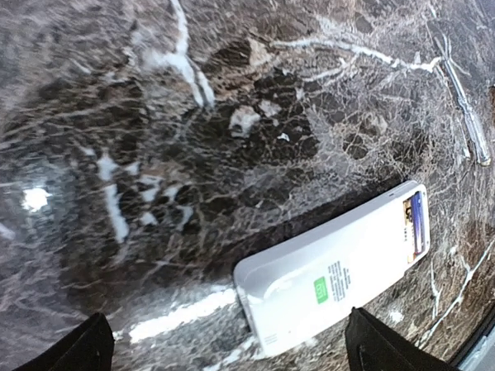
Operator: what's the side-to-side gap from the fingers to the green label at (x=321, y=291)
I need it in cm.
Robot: Should be 4.6 centimetres to the right.
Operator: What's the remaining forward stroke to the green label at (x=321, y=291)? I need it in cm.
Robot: Approximately 3.3 centimetres.
